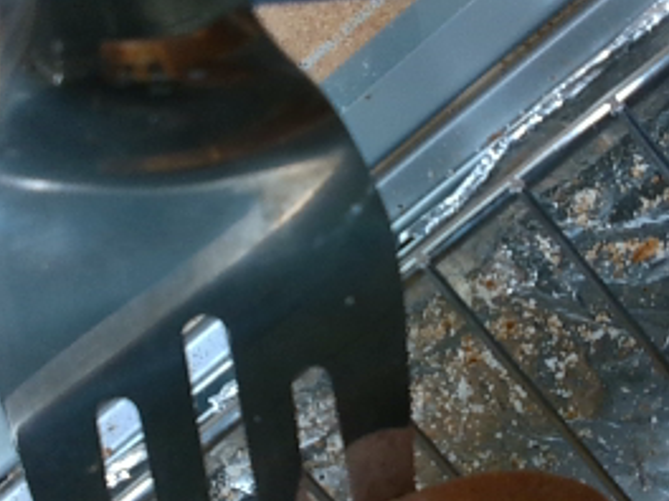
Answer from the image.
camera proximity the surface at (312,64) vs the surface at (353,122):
the surface at (353,122)
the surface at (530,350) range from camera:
19 cm
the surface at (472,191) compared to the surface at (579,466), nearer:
the surface at (472,191)
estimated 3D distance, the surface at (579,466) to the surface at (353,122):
10 cm
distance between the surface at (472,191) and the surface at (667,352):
7 cm
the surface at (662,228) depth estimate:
18 cm
